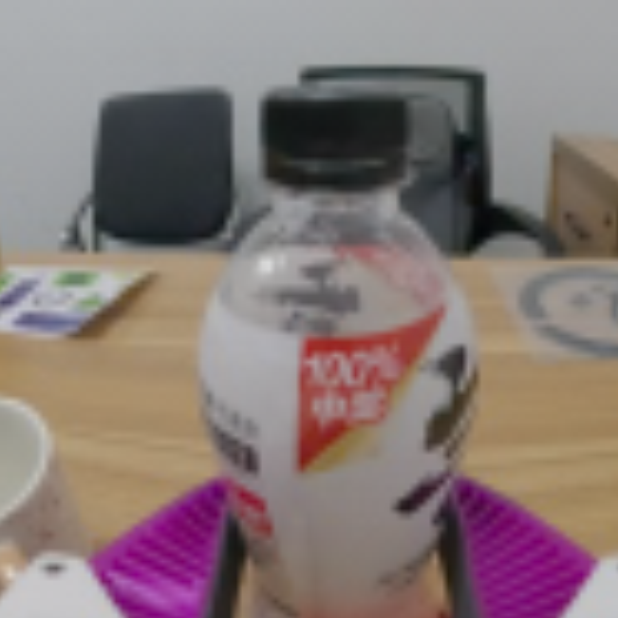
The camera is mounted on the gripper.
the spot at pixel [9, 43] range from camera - 1.54 meters.
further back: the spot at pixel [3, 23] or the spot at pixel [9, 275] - The spot at pixel [3, 23].
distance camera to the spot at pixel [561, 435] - 0.32 meters.
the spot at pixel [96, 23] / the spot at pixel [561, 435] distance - 1.70 meters.
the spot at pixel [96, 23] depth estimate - 1.51 meters.
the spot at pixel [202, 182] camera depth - 1.38 meters.
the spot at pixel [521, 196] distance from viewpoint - 1.62 meters.
